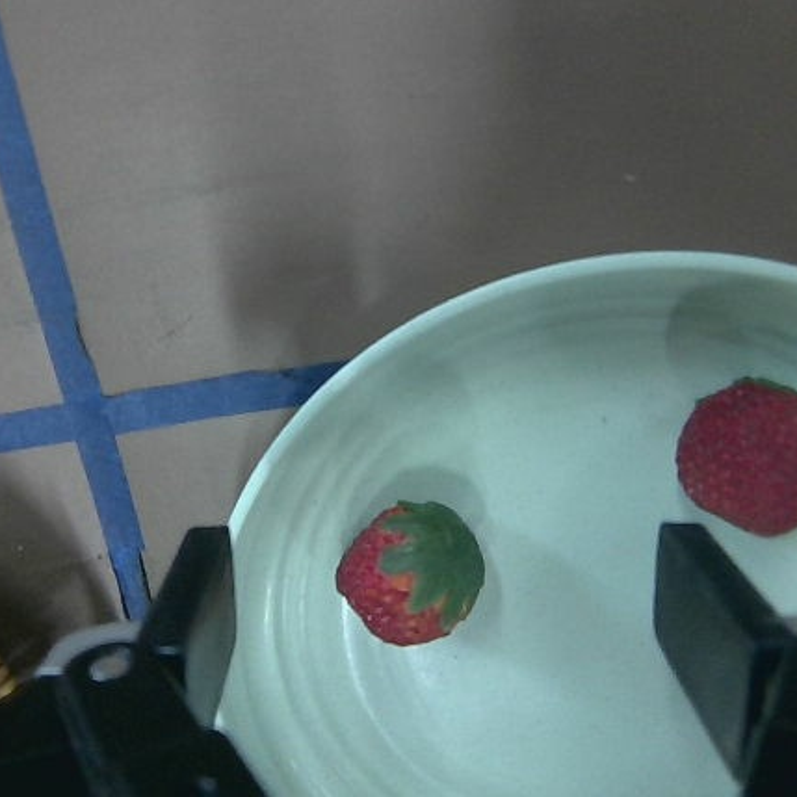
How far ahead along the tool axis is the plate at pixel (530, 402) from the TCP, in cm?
4.5
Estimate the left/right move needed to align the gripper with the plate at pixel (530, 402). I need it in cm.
right by 2.1
